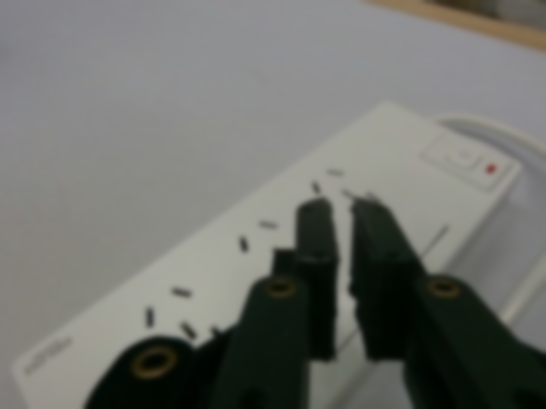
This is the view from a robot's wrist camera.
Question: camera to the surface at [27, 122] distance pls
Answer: About 26.6cm.

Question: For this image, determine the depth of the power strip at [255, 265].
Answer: About 14.5cm.

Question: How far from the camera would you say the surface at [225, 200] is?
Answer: About 20.3cm.

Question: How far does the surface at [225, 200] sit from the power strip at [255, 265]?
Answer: About 6.5cm.

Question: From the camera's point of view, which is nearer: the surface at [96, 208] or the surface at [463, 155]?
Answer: The surface at [463, 155].

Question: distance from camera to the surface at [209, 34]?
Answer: About 34.3cm.

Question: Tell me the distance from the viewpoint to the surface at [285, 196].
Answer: About 16.8cm.

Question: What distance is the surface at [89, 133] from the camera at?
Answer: About 25.1cm.

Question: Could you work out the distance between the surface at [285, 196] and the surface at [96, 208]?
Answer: About 10.6cm.

